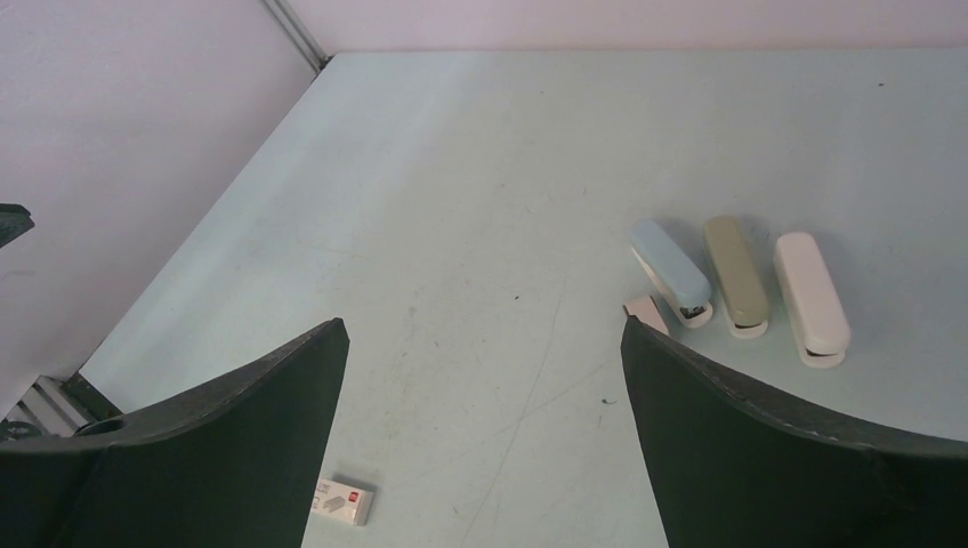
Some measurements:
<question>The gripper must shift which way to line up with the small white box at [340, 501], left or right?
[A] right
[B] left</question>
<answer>B</answer>
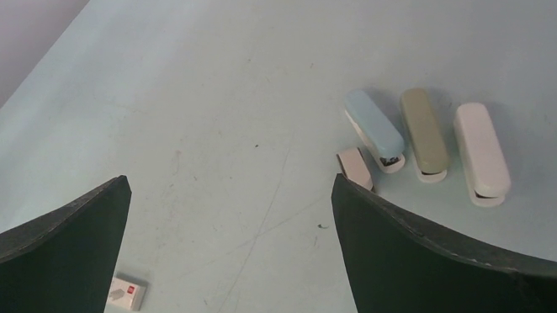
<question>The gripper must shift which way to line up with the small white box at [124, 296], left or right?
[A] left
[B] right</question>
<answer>A</answer>
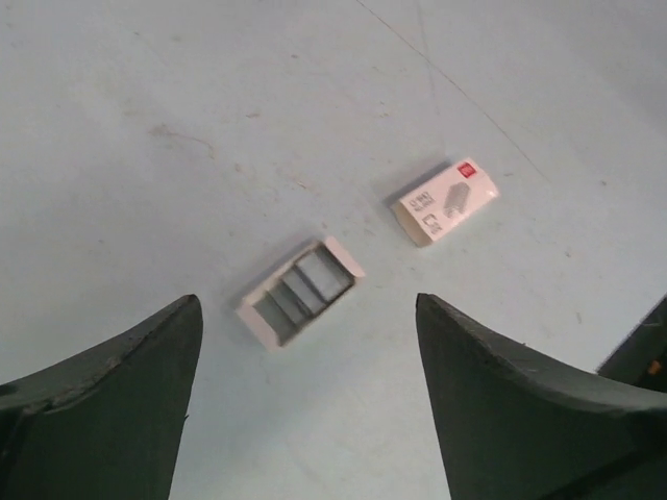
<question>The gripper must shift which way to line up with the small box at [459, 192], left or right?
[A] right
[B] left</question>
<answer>A</answer>
